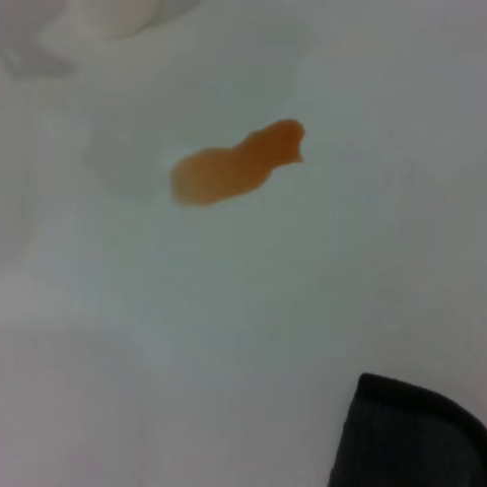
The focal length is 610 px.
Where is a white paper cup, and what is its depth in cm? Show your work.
Pixel: (107, 19)
Endpoints: (77, 19), (150, 19)
Span in the image = 150 - 77 = 73 px
True span ≈ 4.5 cm
Depth = focal length · true span / span in the image = 610 · 4.5 / 73 = 37.6 cm
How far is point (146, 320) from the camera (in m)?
0.27
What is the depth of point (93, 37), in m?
0.38
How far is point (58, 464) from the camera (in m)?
0.24
